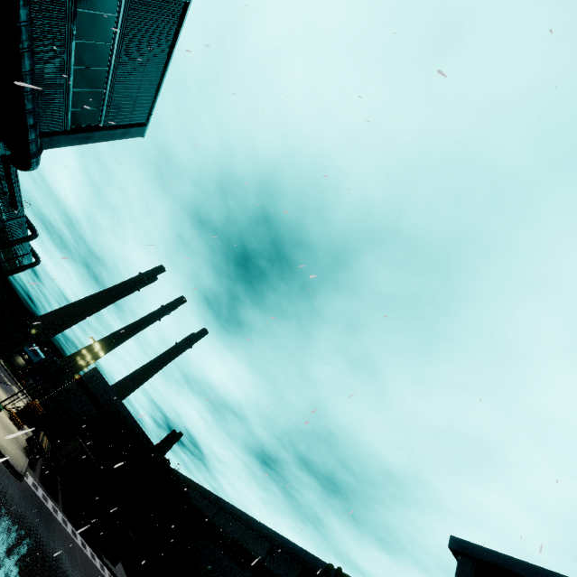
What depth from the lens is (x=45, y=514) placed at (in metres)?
22.6

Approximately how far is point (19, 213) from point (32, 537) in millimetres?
46657

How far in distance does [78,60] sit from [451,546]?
32.2 meters

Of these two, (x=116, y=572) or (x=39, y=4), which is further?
(x=116, y=572)

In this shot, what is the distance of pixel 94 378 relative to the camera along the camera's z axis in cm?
4837

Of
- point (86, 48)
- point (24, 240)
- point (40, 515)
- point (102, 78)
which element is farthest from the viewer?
point (24, 240)

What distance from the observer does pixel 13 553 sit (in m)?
14.0

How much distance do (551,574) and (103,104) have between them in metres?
32.7

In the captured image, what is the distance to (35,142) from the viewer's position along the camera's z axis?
12.1 meters

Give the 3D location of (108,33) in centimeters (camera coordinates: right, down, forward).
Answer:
(-692, -980, 1110)

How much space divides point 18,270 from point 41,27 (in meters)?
67.5

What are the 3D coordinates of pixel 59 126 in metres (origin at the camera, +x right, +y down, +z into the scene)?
(-10.77, -7.59, 13.53)

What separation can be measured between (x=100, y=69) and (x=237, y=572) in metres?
37.3

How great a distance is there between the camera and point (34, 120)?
36.6ft

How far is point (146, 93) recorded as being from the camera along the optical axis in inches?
580

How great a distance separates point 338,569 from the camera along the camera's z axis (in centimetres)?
2102

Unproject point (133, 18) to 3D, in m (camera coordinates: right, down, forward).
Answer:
(-5.91, -10.27, 10.96)

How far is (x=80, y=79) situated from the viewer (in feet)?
39.8

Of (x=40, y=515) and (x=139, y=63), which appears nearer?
(x=139, y=63)

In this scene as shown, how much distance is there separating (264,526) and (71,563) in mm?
15632

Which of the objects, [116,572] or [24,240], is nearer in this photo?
[116,572]

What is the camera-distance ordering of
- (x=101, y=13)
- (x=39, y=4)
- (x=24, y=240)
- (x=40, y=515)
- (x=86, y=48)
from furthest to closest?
(x=24, y=240) > (x=40, y=515) > (x=86, y=48) > (x=101, y=13) > (x=39, y=4)

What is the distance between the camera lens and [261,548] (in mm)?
26266
